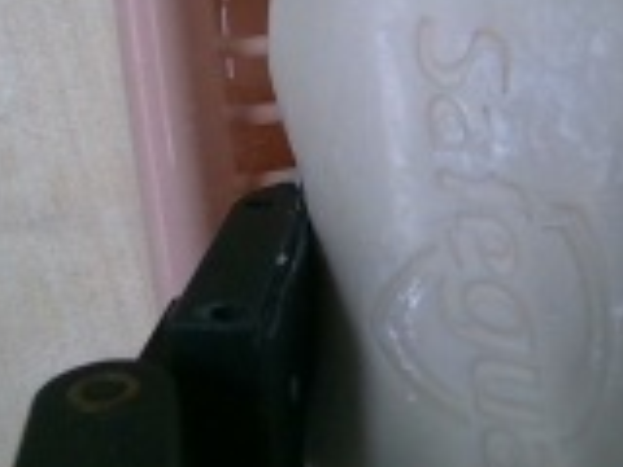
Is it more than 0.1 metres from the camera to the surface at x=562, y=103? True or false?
False
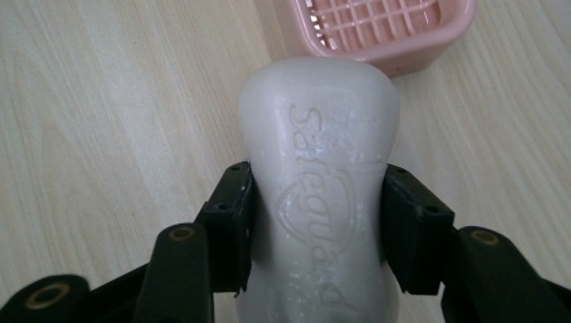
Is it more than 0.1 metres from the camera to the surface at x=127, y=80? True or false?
True
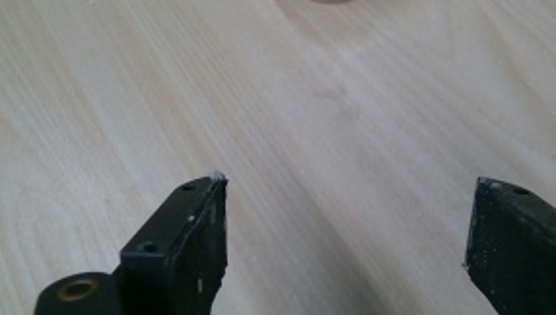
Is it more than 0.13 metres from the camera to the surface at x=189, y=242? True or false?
False
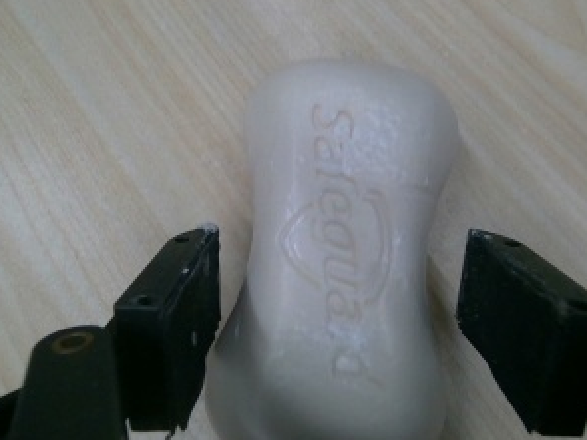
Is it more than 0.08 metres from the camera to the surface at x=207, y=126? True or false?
True
